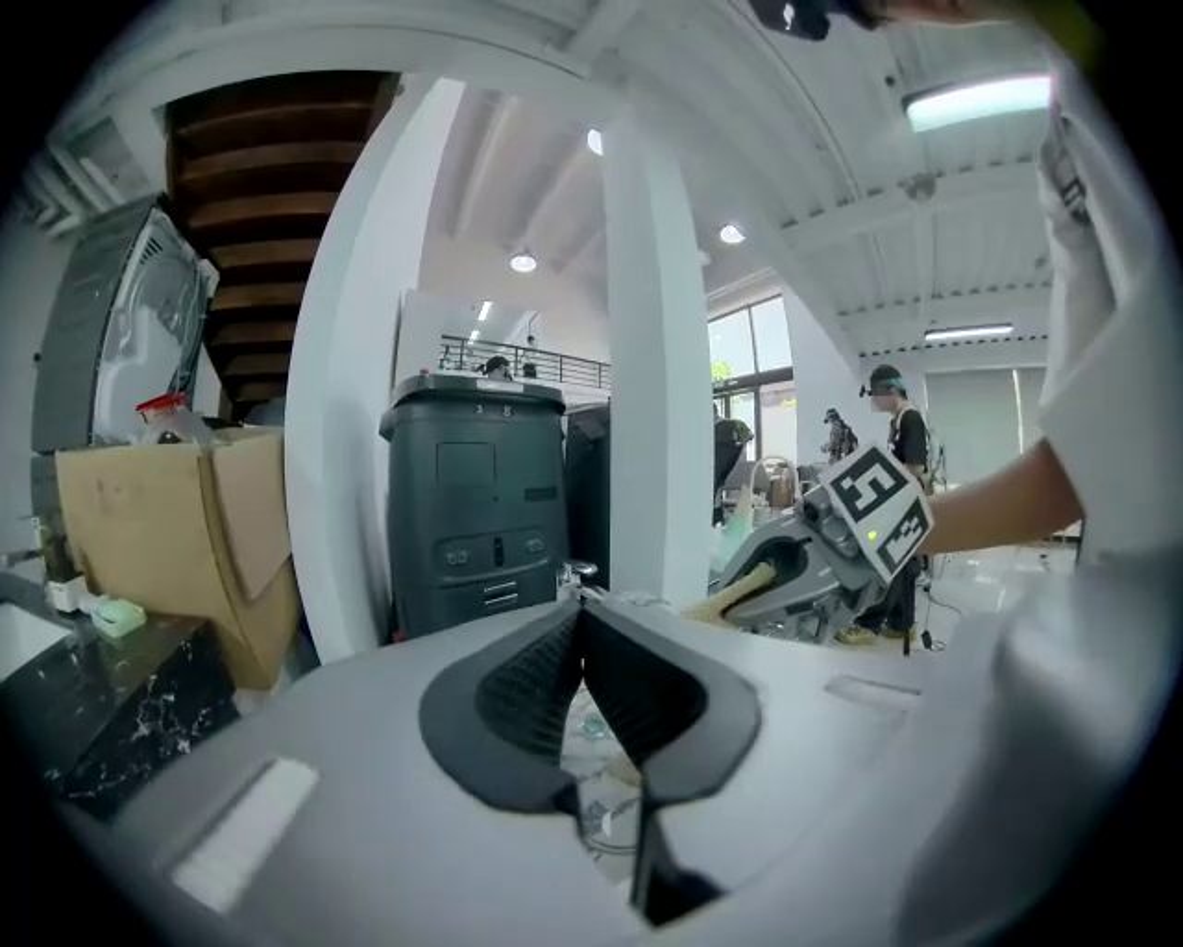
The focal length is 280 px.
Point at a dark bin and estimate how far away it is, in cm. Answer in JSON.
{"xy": [474, 515], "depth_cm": 72.8}
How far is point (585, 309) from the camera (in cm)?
532.3
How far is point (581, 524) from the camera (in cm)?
123.8
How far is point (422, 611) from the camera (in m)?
0.660
